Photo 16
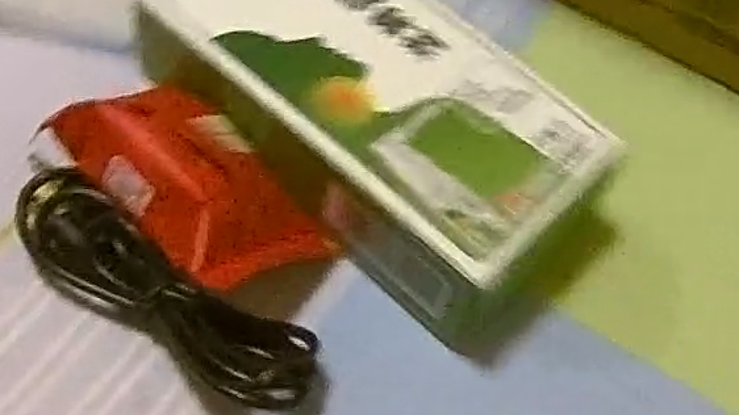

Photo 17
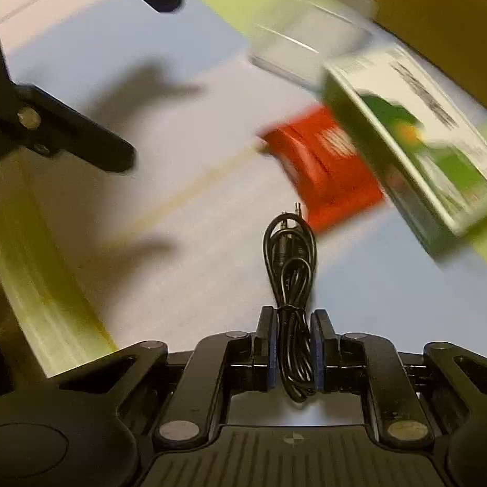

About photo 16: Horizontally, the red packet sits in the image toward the left.
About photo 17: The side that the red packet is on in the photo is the right.
